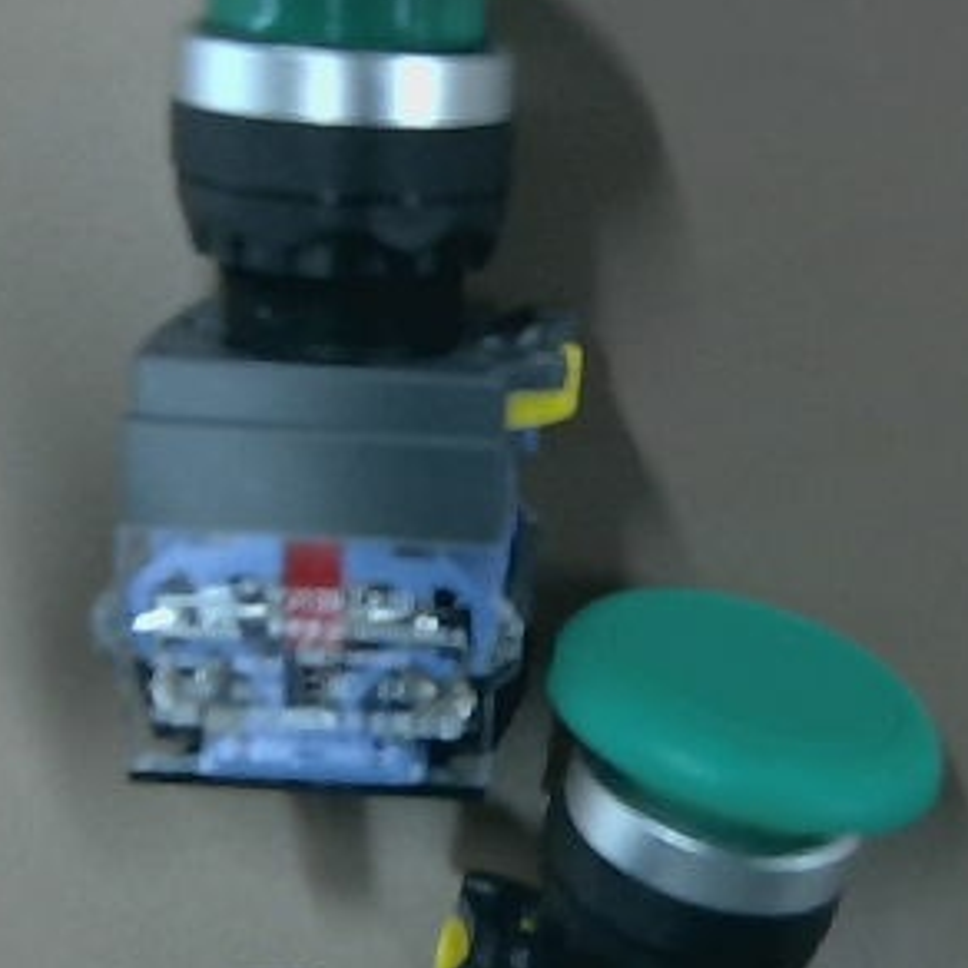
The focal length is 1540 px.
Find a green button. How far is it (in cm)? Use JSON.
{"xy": [734, 707], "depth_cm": 14.0}
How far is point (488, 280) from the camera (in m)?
0.158
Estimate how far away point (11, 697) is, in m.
0.168
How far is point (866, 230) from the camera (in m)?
0.157
